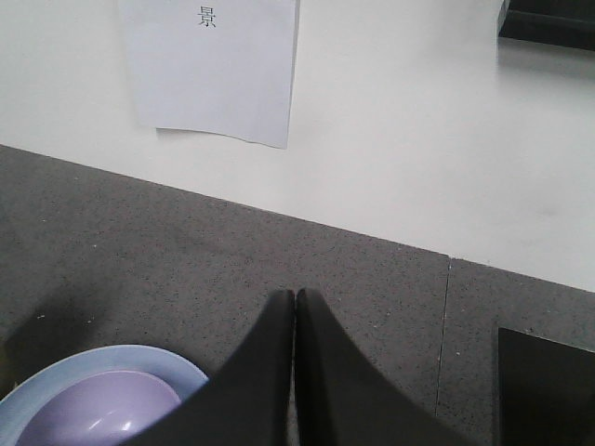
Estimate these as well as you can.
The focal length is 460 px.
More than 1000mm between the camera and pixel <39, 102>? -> No
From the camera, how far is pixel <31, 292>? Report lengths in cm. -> About 54.8cm.
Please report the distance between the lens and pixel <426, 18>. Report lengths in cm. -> 46.9cm or so.
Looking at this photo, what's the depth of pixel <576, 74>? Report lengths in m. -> 0.455m or so.
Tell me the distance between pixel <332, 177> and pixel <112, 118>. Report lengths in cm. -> Estimated: 34.0cm.
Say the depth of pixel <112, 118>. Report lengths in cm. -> It's 68.3cm away.
